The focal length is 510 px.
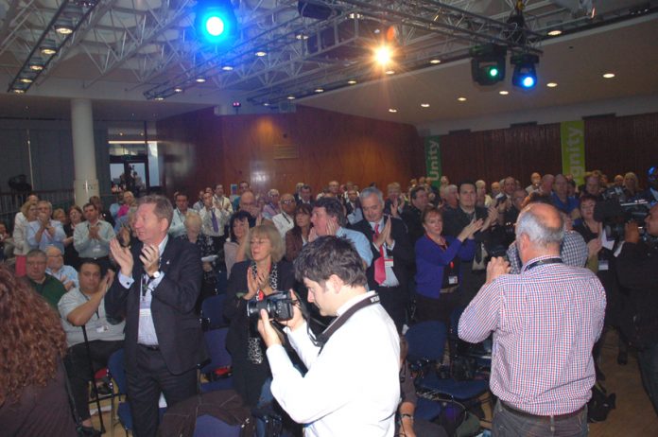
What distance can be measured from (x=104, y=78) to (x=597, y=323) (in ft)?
40.4

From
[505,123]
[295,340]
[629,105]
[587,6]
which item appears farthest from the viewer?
[505,123]

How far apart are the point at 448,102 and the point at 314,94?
3.55 metres

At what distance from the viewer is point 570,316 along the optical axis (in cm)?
195

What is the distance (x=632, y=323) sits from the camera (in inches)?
122

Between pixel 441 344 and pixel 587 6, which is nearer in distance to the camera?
pixel 441 344

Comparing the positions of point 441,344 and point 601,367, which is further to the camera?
point 601,367

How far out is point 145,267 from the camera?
8.44ft

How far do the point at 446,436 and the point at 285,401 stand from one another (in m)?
1.31

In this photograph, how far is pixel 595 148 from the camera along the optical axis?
44.2 ft

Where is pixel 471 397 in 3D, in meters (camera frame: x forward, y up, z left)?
(3.29, -1.15, -0.91)

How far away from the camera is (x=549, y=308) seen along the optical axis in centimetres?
193

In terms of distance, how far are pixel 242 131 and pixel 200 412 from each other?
40.3 ft

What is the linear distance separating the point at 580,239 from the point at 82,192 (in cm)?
1141

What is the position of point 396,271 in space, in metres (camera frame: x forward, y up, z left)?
(4.30, -0.45, -0.57)

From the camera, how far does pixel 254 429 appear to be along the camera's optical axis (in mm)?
2596

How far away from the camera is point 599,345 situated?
4.16 m

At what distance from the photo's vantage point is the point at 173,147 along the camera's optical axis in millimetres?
15859

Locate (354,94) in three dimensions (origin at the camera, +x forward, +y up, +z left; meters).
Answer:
(12.93, 3.13, -0.63)

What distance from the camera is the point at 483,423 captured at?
145 inches

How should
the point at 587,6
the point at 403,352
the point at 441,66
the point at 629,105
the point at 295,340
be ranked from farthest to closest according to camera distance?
the point at 629,105, the point at 441,66, the point at 587,6, the point at 403,352, the point at 295,340

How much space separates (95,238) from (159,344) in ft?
14.7

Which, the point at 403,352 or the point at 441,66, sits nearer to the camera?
the point at 403,352
